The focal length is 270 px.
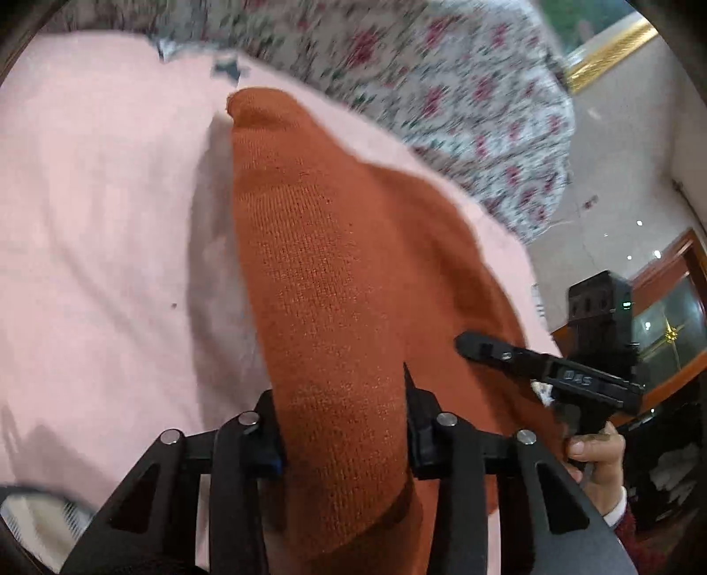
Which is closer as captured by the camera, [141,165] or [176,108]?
[141,165]

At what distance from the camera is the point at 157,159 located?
113 mm

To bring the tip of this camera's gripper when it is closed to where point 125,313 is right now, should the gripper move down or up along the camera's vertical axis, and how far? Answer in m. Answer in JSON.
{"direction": "up", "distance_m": 0.029}

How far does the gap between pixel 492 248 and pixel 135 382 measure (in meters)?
0.478

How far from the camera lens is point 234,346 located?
0.355ft

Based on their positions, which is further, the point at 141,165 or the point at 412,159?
the point at 412,159

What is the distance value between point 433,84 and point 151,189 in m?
0.353

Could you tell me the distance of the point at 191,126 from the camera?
0.133m

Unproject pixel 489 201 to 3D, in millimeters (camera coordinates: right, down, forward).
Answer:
(297, -204, 494)

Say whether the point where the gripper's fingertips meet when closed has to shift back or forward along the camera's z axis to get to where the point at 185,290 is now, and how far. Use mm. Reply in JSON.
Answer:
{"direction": "back", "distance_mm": 28}

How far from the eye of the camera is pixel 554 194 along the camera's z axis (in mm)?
563

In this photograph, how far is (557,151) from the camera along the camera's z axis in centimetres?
44.1

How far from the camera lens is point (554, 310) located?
1338mm

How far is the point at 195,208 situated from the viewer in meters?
0.121

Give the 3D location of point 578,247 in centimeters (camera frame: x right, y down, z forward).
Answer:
(139.1, -30.8, 119.4)

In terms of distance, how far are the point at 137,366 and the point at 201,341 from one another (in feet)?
0.099

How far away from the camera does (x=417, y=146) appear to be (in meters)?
0.352

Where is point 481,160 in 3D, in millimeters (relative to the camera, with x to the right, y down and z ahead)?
(239, -247, 405)

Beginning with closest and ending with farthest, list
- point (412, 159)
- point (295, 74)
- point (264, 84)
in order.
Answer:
point (264, 84) → point (295, 74) → point (412, 159)

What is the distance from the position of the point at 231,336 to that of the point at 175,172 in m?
0.100

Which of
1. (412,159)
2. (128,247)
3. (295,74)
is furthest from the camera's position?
(412,159)

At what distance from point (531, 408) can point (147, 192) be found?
0.287 m

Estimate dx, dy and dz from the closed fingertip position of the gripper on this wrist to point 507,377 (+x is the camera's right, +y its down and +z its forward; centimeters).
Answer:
(11.6, 2.3, 3.9)

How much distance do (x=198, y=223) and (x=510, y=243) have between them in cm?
58.5

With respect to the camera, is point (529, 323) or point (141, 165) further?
point (529, 323)

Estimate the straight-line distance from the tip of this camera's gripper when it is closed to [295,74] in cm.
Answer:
30.4

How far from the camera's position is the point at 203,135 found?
0.138 meters
